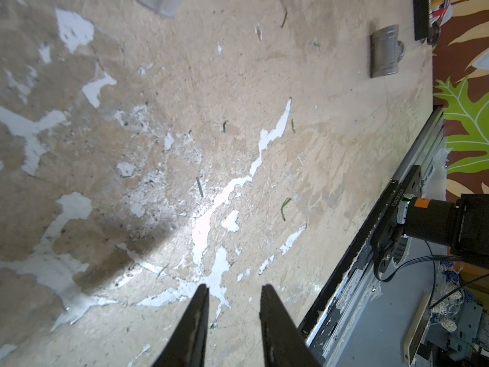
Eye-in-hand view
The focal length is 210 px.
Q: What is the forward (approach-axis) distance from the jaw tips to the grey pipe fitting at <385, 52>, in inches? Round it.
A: About 8 in.
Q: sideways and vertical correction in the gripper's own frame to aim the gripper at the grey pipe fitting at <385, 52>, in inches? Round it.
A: Right: 7 in and up: 4 in.
